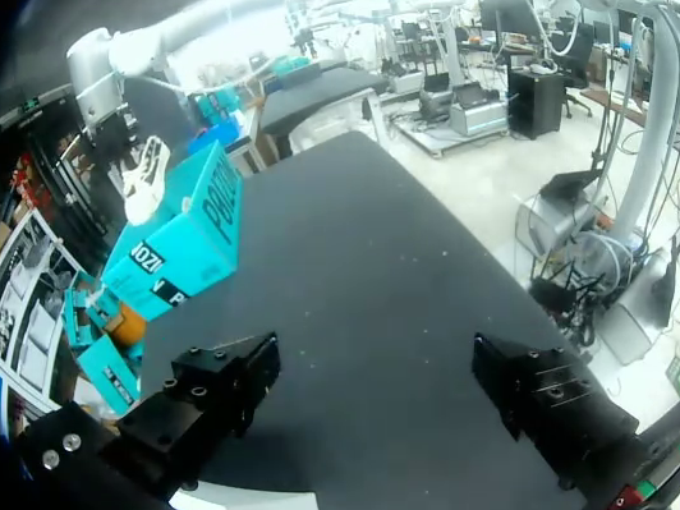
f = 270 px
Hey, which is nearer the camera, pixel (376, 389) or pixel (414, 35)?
pixel (376, 389)
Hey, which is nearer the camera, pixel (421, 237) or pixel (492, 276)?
pixel (492, 276)
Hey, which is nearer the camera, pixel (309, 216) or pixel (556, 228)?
pixel (309, 216)
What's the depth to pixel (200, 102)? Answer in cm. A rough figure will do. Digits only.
154
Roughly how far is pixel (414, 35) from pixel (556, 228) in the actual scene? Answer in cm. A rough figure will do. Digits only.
344
